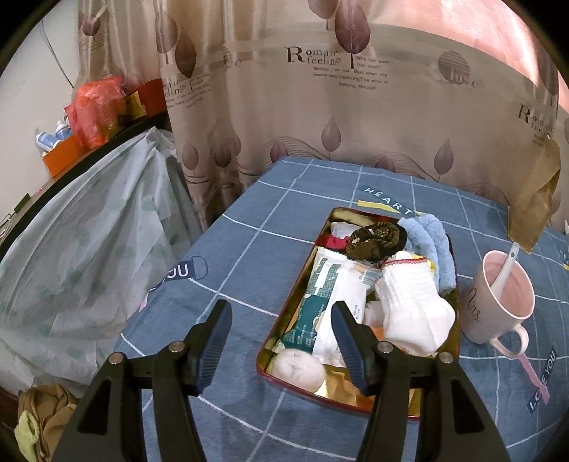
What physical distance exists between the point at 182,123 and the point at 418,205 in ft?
1.901

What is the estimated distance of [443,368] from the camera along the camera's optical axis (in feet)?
0.178

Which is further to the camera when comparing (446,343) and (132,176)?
(132,176)

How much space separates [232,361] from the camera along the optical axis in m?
0.204

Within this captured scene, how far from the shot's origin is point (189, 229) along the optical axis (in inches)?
30.76

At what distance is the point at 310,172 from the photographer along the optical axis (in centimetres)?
47.4

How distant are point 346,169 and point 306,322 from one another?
1.293 feet

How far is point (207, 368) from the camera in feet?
0.237

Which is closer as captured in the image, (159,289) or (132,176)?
(159,289)

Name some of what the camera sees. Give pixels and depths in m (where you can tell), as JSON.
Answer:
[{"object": "red tin tray", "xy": [285, 316], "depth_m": 0.196}, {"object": "pink mug", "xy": [505, 296]}, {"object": "blue fluffy cloth", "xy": [430, 242], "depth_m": 0.215}, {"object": "cotton ball", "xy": [297, 366], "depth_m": 0.163}, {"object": "white-green wipes pack", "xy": [331, 295], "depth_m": 0.209}]

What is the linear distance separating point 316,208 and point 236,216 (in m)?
0.142

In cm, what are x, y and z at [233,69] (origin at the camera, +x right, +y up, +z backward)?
(-10.5, 39.4, -36.6)

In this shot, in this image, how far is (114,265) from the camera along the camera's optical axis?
1.742 feet

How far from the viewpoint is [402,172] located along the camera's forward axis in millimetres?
458

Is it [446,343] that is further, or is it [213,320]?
[446,343]

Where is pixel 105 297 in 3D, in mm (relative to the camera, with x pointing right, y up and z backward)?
(-548, -164, -508)

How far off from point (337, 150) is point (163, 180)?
0.516 metres

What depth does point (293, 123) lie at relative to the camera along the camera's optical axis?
19.32 inches
